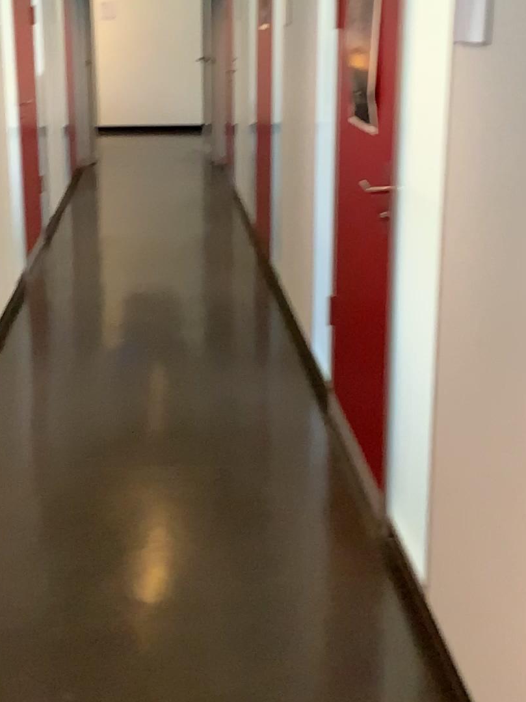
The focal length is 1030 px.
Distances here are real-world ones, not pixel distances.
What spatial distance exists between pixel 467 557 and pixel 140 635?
91cm

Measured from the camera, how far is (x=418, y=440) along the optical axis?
8.52 feet

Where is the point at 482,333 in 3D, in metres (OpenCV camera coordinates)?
(0.45, -0.04, 2.19)

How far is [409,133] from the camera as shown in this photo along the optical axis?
2.60 metres

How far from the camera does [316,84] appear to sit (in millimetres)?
4225

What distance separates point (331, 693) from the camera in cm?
255

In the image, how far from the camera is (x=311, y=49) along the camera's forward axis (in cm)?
431

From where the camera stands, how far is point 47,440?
3.92 meters

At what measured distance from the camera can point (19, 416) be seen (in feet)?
13.6

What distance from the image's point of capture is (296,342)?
496 centimetres

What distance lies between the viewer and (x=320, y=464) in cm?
378

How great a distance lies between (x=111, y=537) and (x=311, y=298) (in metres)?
1.61

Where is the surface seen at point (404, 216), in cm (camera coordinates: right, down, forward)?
(37, -35, 272)

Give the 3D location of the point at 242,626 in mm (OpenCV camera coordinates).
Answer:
(-55, 721, 2808)
